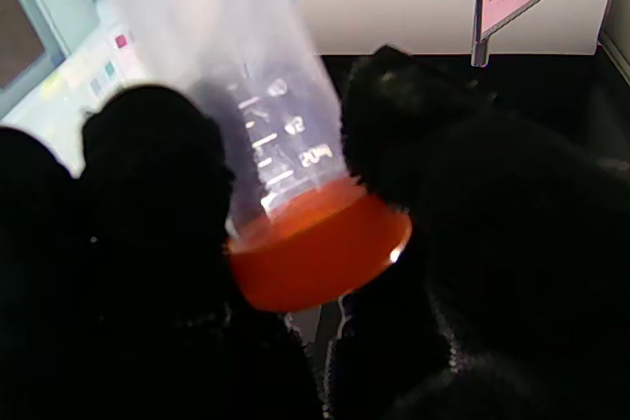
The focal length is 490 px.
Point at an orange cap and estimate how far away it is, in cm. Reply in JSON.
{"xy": [315, 249], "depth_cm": 9.8}
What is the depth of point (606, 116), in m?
3.556
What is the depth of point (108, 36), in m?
1.231
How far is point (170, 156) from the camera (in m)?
0.081
